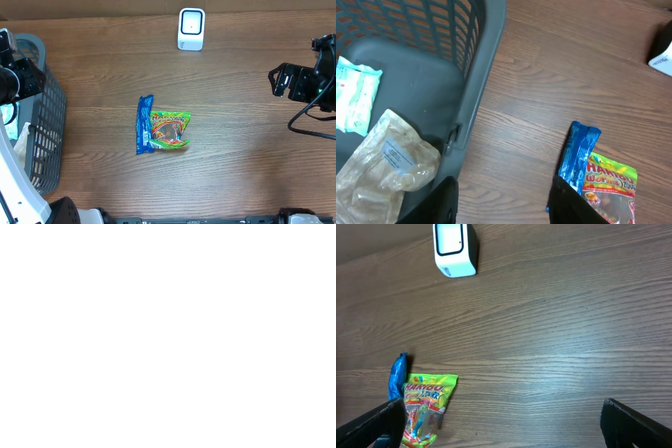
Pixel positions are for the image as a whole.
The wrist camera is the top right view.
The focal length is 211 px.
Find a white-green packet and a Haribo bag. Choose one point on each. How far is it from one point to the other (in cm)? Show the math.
White-green packet: pixel (349, 93), depth ~ 36.2 cm
Haribo bag: pixel (611, 190), depth ~ 40.9 cm
Gap in the image plane ~ 51.6 cm
Depth gap = 40.9 - 36.2 = 4.7 cm
Total distance = sqrt(gap in the image plane**2 + depth gap**2) = sqrt(51.6**2 + 4.7**2) = 51.8 cm
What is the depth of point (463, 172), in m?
0.430
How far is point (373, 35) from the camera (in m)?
0.388
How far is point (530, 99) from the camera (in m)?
0.461
